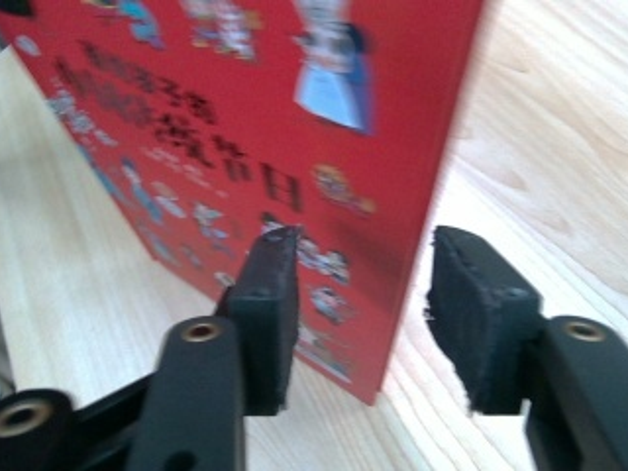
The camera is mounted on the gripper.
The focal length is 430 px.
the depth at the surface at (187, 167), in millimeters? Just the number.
170
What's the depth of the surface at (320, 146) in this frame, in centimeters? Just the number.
11.2
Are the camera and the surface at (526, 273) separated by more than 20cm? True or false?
true
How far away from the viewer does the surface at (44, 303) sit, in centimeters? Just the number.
31.7
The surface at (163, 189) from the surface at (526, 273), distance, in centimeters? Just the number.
20.1
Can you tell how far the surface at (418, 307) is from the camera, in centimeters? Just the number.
25.0
